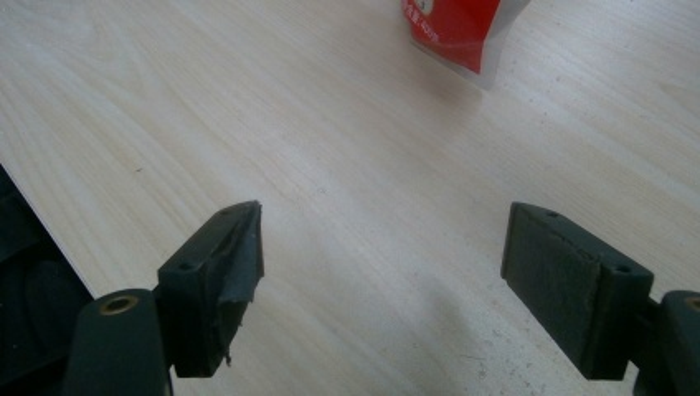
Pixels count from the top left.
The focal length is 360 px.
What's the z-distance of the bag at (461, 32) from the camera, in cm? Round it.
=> approximately 15 cm
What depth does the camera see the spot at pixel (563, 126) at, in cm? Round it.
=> approximately 17 cm
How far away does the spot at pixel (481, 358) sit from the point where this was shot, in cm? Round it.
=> approximately 12 cm
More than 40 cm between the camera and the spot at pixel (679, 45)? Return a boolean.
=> false
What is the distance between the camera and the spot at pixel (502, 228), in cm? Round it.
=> approximately 14 cm
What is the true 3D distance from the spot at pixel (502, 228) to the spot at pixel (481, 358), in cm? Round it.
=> approximately 5 cm
